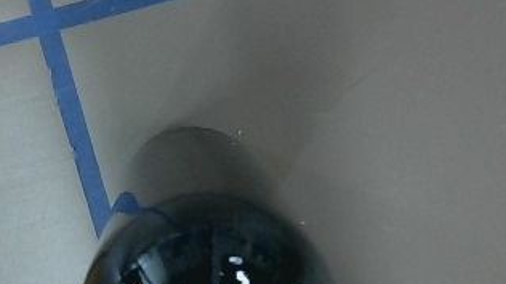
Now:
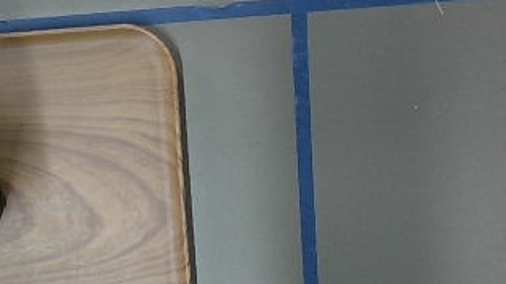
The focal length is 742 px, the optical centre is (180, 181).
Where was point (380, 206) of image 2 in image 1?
hidden
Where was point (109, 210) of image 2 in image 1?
out of view
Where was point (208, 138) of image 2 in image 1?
out of view
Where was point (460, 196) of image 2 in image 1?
[325, 239]
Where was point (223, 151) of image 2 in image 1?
out of view
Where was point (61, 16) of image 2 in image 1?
out of view
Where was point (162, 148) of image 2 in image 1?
out of view
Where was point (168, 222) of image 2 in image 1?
out of view
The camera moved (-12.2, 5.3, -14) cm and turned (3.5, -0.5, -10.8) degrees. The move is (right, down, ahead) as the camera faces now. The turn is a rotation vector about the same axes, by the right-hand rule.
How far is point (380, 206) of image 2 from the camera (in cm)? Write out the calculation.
In image 1: hidden, so can't triangulate
Depth by eye ≈ 49.8 cm
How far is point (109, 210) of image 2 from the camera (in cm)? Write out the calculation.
In image 1: out of view, so can't triangulate
Depth by eye ≈ 50.3 cm
